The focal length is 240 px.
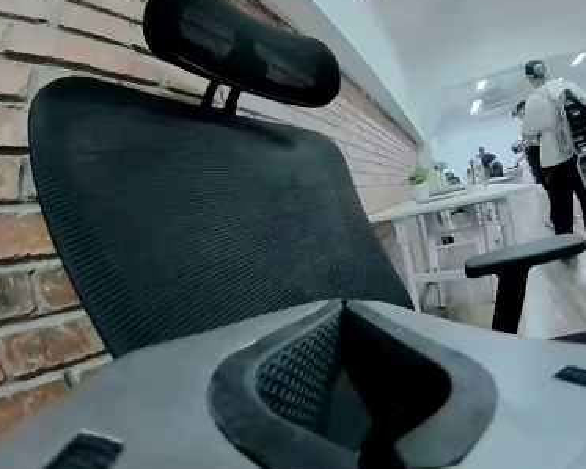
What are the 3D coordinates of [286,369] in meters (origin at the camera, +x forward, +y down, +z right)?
(0.081, 0.047, -0.003)

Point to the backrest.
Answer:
(201, 210)

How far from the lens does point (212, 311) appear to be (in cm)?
25.9

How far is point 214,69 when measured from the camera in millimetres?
305

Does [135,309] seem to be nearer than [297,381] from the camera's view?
No

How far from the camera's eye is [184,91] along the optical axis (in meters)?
0.402

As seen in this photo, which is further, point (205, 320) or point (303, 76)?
point (303, 76)

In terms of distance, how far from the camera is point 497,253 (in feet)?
1.359

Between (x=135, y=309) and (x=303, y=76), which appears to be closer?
(x=135, y=309)

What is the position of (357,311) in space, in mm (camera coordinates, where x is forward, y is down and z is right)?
(99, 34, 27)

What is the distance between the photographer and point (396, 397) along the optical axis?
79mm

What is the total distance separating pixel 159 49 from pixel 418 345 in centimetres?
37.3

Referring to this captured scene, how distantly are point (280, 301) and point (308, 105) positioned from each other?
15.63 inches

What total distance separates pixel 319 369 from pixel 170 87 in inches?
19.51

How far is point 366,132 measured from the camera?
3.766 ft

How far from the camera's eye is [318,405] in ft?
0.308

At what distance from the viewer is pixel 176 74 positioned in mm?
387

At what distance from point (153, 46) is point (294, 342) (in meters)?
0.345

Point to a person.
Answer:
(560, 141)
